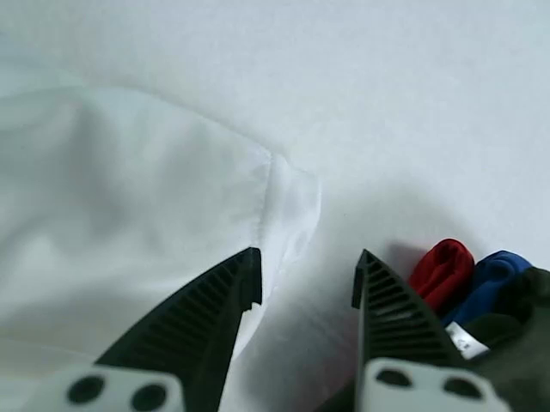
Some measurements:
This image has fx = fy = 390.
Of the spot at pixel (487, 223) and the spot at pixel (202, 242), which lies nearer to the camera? The spot at pixel (202, 242)
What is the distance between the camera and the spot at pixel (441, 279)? 192 mm
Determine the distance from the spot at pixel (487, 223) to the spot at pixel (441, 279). 70 mm
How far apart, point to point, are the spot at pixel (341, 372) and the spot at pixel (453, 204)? 116 mm
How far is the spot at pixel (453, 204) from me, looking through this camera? 231 mm
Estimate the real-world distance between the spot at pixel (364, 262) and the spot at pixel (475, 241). 141 mm
